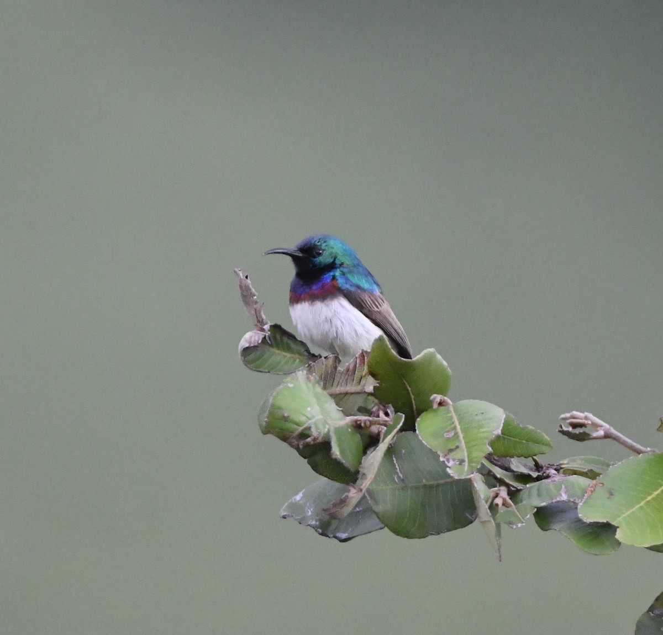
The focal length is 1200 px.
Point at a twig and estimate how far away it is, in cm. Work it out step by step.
Location: (602, 430)
Edges: (562, 414), (655, 451)
Span in pixels = sqrt((655 - 562)^2 + (451 - 414)^2) = 100 px
Actual span ≈ 4.9 cm
Distance = focal length * actual span / span in pixels = 1200 * 4.9 / 100 = 58.8 cm
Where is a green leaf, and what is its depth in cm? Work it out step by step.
Location: (419, 492)
Edges: (382, 460), (460, 528)
Span in pixels = sqrt((460 - 382)^2 + (528 - 460)^2) = 103 px
Actual span ≈ 4.9 cm
Distance = focal length * actual span / span in pixels = 1200 * 4.9 / 103 = 57.1 cm
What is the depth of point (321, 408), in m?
0.562
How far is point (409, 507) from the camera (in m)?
0.571
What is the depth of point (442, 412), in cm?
57.0
